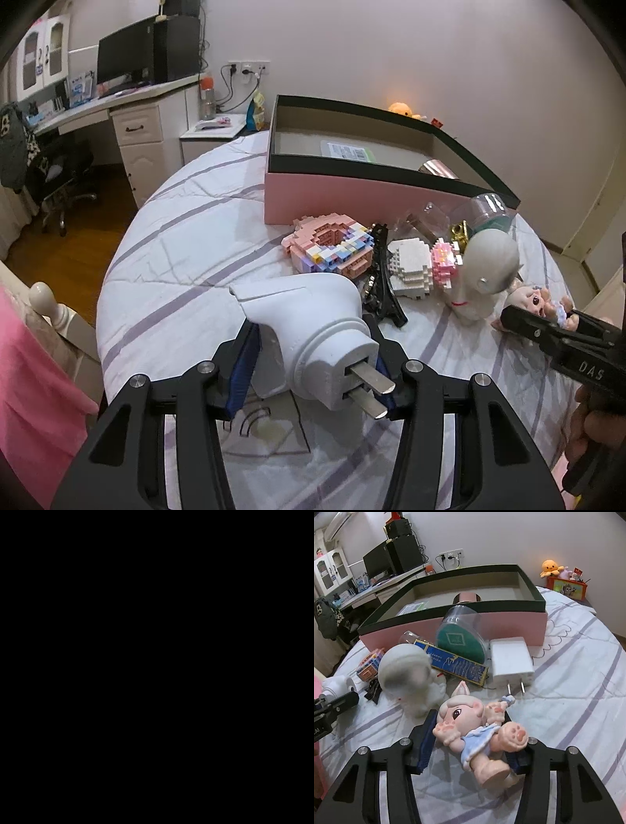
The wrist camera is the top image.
Query: Tell me the distance from the viewpoint to the black hair clip @ [385, 290]. Round it.
Result: 15 centimeters.
Query: distance from camera to the round bed @ [188, 243]? Round it.
Result: Maybe 16 centimeters.
Query: Could you work out the distance between the round bed @ [188, 243] and the white plug adapter @ [313, 326]? Round it.
Result: Estimated: 12 centimeters.
